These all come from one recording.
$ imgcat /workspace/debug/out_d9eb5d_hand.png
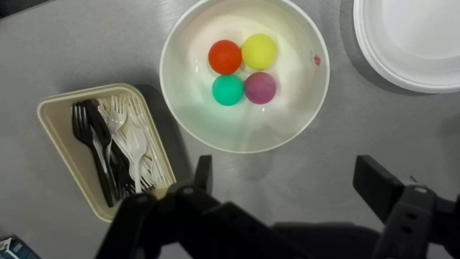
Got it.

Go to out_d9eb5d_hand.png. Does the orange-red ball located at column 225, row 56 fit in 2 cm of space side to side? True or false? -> false
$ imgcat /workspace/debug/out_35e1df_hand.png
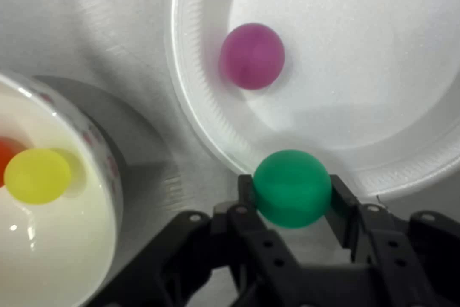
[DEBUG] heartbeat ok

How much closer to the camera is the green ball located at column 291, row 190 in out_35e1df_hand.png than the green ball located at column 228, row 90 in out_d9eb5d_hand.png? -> 17.2 cm
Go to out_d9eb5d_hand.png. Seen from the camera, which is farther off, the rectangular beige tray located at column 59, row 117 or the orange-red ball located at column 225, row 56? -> the rectangular beige tray
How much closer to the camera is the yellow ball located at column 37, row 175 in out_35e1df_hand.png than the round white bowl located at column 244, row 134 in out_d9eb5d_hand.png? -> 13.0 cm
